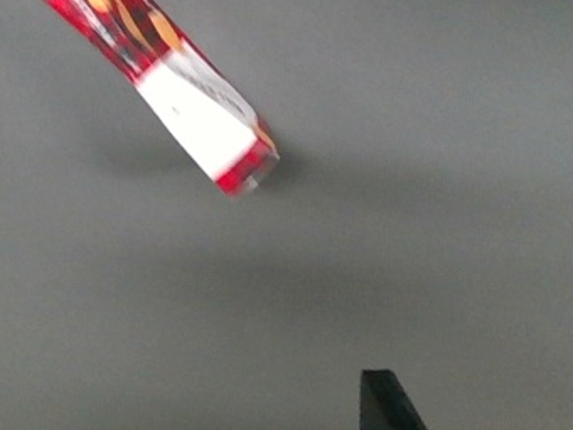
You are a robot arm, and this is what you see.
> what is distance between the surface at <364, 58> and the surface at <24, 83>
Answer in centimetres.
25.6
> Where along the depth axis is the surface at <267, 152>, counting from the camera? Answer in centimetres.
40.3
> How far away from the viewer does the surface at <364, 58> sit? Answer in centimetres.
49.1
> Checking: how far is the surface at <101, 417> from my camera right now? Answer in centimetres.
55.3
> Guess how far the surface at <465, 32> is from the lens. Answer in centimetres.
49.4
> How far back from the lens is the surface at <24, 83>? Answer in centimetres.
46.8
